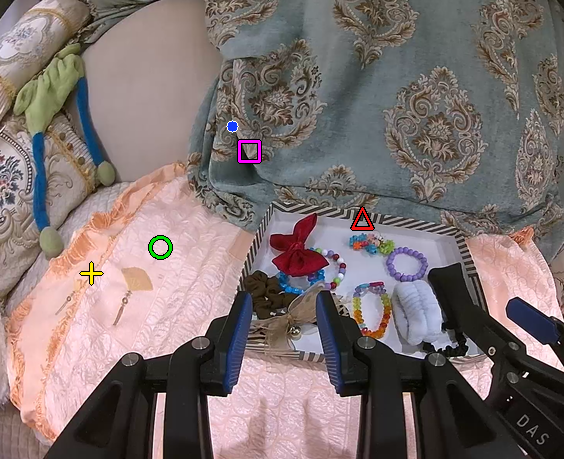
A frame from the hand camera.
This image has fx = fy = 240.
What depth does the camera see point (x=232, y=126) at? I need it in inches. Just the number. 15.4
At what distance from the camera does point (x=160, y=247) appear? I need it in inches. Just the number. 14.1
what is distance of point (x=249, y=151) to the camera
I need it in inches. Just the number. 15.6
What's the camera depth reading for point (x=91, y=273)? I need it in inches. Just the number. 12.0
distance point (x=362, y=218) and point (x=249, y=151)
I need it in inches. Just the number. 8.7
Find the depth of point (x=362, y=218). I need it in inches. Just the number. 14.4
